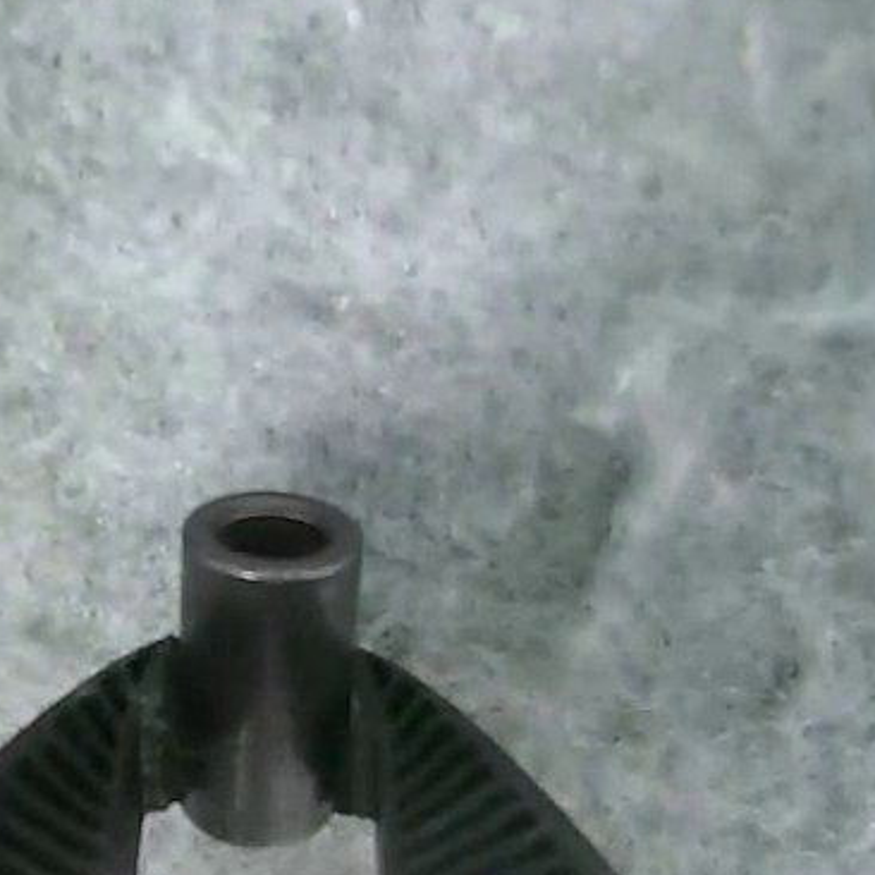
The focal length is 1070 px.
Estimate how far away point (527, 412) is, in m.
0.137
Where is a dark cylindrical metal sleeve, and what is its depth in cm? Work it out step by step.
Location: (271, 591)
Edges: (268, 493), (271, 844)
Size in pixels = √((271 − 268)² + (844 − 493)²) = 351 px
Physical size ≈ 3.9 cm
Depth = focal length × physical size / size in pixels = 1070 × 3.9 / 351 = 11.9 cm
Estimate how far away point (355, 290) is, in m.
0.134
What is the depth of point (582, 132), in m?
0.133
